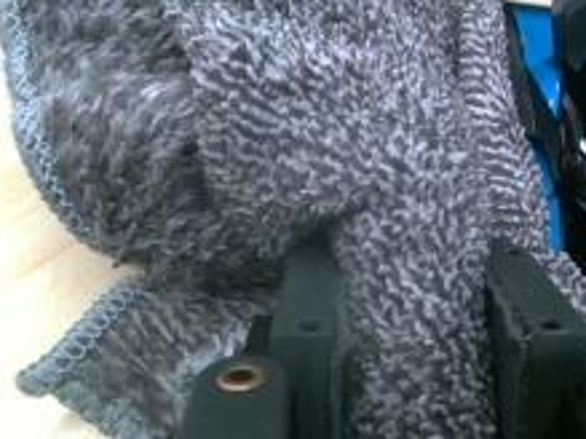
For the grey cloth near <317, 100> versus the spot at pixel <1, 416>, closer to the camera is the grey cloth near <317, 100>.
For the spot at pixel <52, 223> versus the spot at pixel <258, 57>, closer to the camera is the spot at pixel <258, 57>.
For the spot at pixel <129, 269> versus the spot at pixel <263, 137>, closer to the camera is the spot at pixel <263, 137>.
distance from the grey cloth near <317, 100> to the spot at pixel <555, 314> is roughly 1.7 inches
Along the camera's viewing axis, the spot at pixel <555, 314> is 2.8 inches out.
